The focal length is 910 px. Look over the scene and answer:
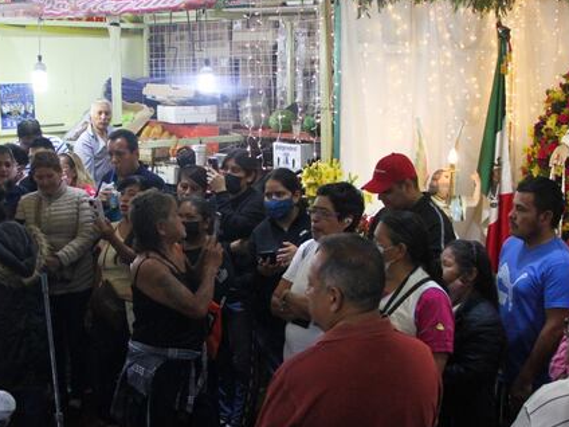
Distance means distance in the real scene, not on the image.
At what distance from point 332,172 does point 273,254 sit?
134 centimetres

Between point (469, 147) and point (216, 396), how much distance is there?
338 centimetres

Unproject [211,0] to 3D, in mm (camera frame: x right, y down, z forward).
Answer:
(-572, -1657, 7107)

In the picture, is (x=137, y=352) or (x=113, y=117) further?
(x=113, y=117)

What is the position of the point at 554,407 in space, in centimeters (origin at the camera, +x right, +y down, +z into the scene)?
(76, 55, 257)

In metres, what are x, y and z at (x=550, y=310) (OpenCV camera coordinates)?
(1.19, 0.44, 4.09)

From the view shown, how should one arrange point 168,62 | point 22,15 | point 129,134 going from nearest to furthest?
1. point 129,134
2. point 22,15
3. point 168,62

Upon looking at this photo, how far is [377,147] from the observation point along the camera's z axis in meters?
7.52

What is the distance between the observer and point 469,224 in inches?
289

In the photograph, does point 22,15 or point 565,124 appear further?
point 22,15

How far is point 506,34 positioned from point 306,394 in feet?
16.9

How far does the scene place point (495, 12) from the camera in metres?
7.02

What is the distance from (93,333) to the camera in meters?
5.44

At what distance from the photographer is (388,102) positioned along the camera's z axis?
751cm

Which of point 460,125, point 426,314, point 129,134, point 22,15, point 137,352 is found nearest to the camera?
point 426,314

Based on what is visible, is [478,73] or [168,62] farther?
[168,62]

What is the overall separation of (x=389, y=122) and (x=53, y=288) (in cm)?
340

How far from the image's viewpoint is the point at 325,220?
14.7 feet

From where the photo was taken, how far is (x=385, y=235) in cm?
357

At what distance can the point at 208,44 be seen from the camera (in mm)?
10559

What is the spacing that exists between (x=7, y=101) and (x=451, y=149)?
19.9 ft

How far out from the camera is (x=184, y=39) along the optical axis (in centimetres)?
1113

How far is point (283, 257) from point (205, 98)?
5.45 meters
